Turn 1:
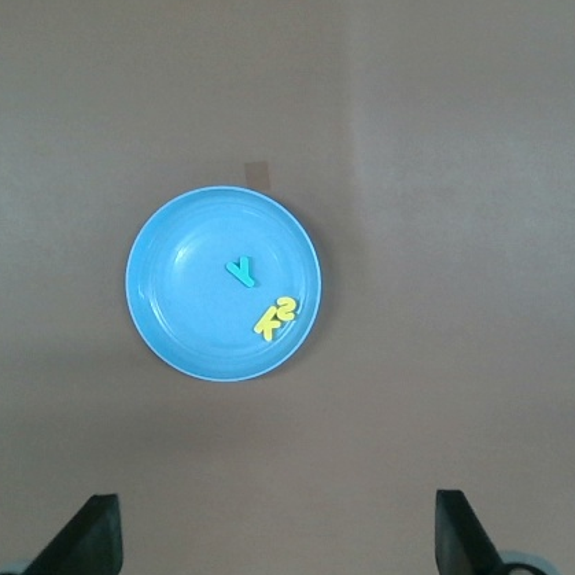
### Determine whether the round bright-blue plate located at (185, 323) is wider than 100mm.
Yes.

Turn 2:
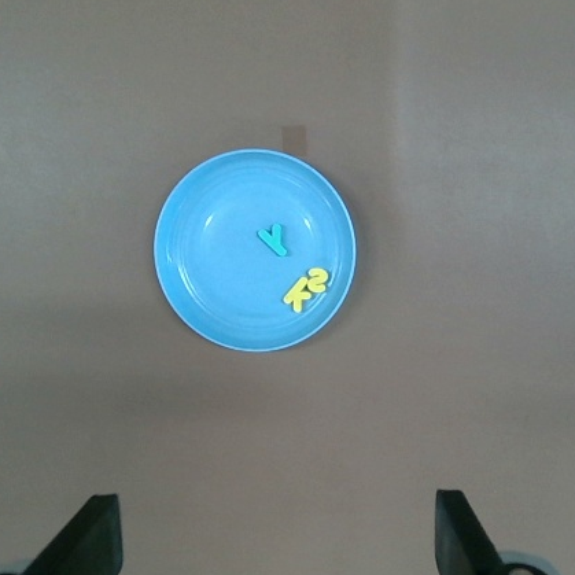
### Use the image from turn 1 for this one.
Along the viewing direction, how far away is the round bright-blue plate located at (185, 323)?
Approx. 561mm.

